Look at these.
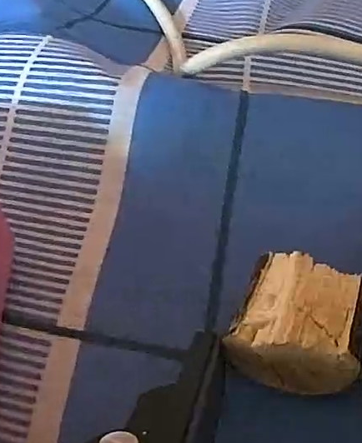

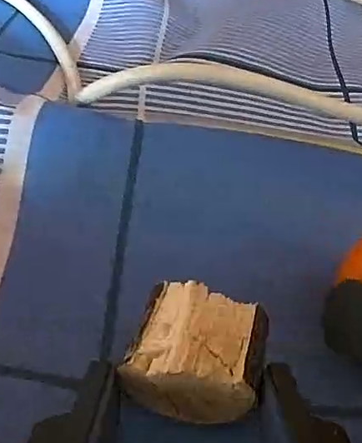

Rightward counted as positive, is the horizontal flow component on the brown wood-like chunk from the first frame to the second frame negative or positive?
negative
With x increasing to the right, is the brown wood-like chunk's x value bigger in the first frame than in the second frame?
yes
